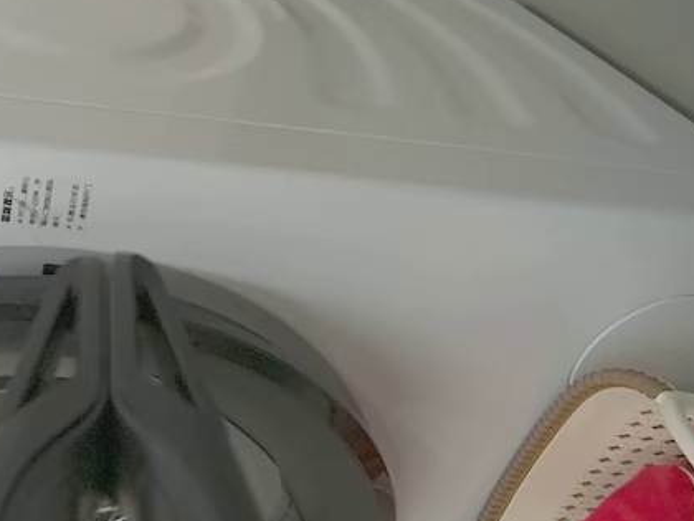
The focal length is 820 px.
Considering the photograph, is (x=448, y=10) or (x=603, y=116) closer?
(x=603, y=116)

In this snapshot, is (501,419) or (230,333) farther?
(501,419)

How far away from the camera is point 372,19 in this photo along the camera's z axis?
64.8 centimetres

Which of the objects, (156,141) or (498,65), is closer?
(156,141)

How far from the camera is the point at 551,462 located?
23.50 inches

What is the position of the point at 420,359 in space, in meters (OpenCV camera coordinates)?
(0.039, 0.058, 0.535)

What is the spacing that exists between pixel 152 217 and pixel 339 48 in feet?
0.735

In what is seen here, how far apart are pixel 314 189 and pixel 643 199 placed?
7.36 inches

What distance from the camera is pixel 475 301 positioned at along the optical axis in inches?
20.38

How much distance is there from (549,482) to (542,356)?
98 millimetres

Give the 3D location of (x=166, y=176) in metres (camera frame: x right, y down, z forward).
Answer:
(-0.090, -0.041, 0.409)

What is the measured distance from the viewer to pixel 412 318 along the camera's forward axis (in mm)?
514

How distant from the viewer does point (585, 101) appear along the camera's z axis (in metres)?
0.608

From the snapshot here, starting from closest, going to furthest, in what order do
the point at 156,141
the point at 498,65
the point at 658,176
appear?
the point at 156,141 < the point at 658,176 < the point at 498,65

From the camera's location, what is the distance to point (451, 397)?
0.562 metres

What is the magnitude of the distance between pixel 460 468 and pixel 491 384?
7.5cm

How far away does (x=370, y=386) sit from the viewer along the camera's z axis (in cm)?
53.9

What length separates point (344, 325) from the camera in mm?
503

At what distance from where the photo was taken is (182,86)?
46.8 cm

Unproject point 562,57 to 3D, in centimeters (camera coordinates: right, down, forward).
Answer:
(15.8, -15.6, 68.0)

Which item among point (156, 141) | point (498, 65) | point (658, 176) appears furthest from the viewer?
point (498, 65)

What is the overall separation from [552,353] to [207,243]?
0.759 feet

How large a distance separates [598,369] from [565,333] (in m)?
0.027
